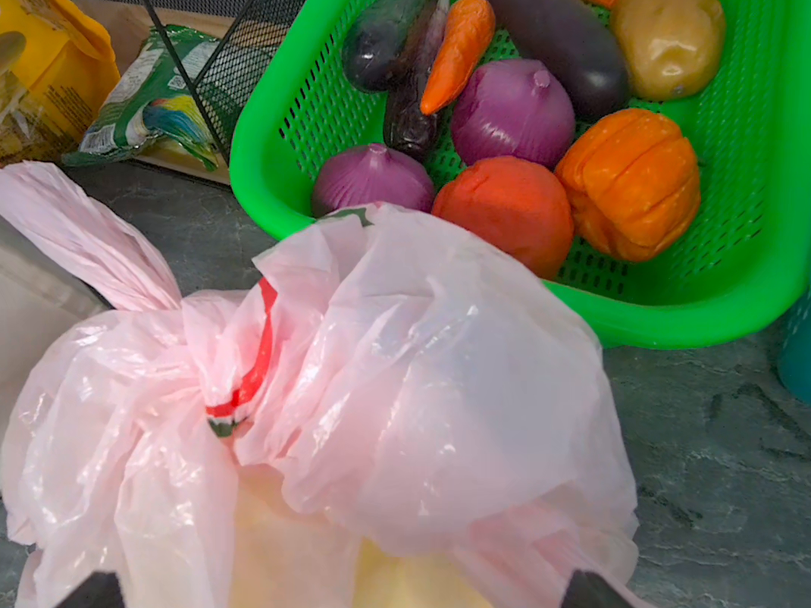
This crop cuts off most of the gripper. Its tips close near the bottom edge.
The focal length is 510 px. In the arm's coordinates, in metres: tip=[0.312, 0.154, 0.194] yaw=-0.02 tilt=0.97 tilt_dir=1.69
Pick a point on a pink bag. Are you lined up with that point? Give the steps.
Pink bag: pixel (380, 400)
Going straight down, the gripper lands at: (405, 600)
Gap right in the picture: about 0.008 m (measured parallel to the ground, though from here the point appears left of the landing spot)
Gap up in the picture: about 0.040 m
Picture right, in the arm's axes = (cos(yaw), sin(yaw)) = (cos(-0.02), sin(-0.02)) = (1.000, -0.020)
Picture up, in the arm's axes = (-sin(yaw), cos(yaw)) = (0.020, 1.000)
Move = gap right * picture right + gap up * picture up = 0.008 * (1.000, -0.020) + 0.040 * (0.020, 1.000) = (0.009, 0.040) m
New position = tip + move = (0.312, 0.154) + (0.009, 0.040) = (0.321, 0.194) m
Distance to move = sqrt(0.009^2 + 0.040^2) = 0.041 m
Lined up (within 0.02 m)? 0.041 >= 0.02, so no
